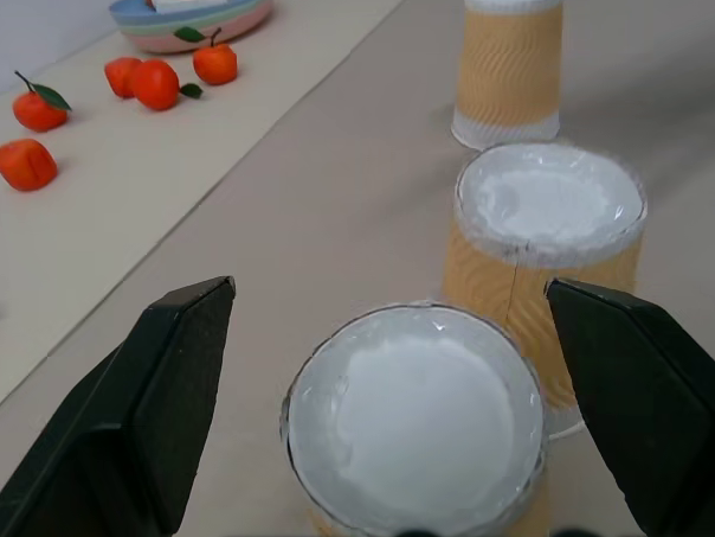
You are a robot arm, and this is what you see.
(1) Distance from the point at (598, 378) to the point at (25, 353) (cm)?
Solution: Approx. 24.6 cm
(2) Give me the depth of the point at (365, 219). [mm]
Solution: Approx. 261 mm
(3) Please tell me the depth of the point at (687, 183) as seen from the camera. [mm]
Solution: Approx. 249 mm
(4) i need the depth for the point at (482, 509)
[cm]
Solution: Approx. 8.7 cm
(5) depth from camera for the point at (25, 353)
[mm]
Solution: Approx. 223 mm
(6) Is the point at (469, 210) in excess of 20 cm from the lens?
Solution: No
